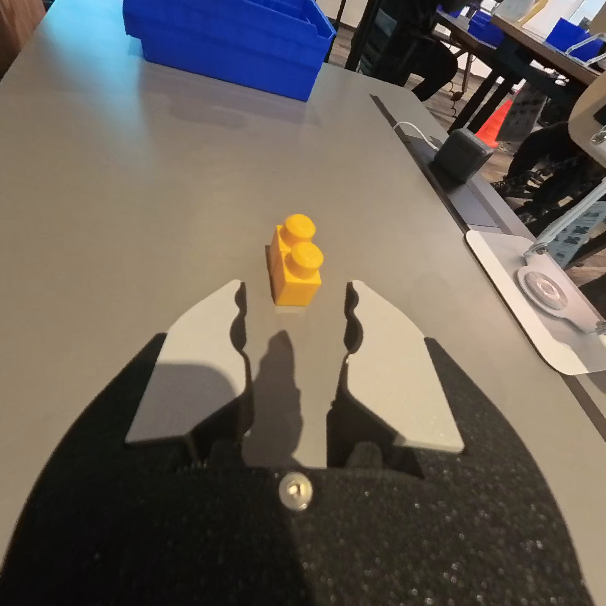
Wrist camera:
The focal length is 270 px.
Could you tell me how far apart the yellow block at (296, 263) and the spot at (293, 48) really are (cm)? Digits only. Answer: 41.8
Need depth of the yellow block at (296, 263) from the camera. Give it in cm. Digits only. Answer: 21.1
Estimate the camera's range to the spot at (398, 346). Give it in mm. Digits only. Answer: 89
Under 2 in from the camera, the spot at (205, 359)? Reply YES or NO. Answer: NO.
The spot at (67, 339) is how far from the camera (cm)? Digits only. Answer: 18.1
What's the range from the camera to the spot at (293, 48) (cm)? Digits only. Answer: 41.9
